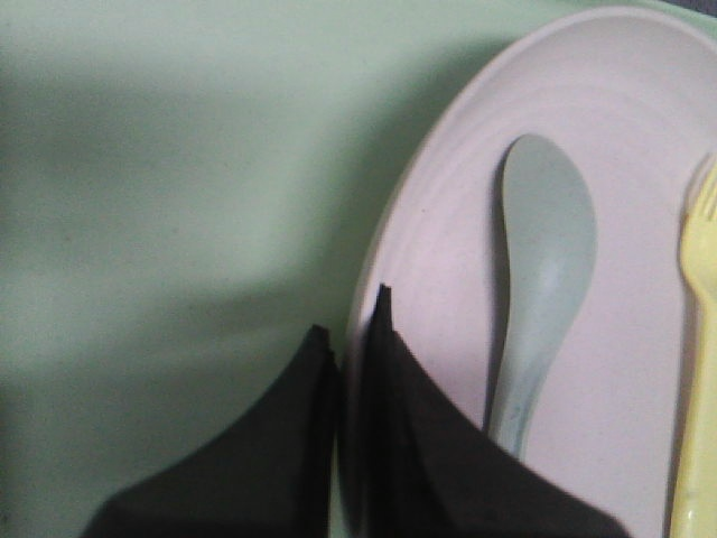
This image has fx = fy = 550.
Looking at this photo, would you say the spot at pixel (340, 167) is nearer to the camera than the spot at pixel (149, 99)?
No.
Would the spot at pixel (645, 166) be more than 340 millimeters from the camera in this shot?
No.
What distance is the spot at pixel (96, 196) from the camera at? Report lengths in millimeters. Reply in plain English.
I'd say 130 millimeters.
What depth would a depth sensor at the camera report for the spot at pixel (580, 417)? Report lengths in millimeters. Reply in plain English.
Approximately 190 millimeters.
